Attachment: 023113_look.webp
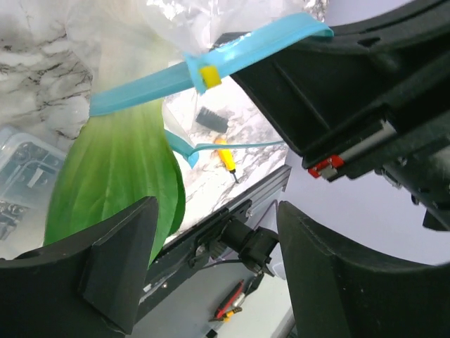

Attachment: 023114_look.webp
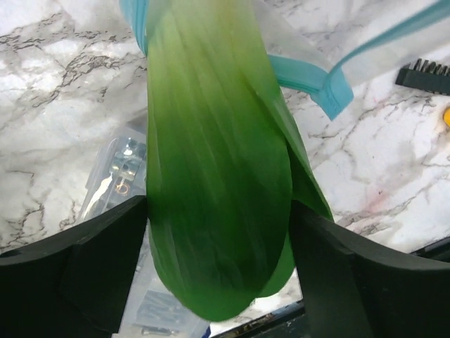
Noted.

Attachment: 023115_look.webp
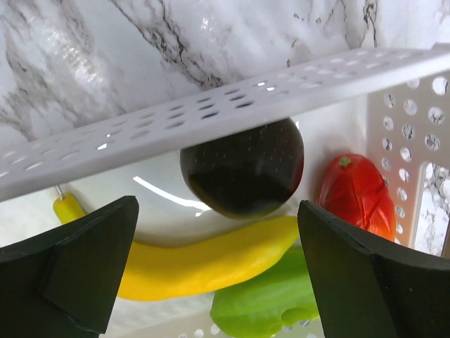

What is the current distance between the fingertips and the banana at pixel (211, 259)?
~5.5 cm
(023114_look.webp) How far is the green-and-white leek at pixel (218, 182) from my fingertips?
~3.6 cm
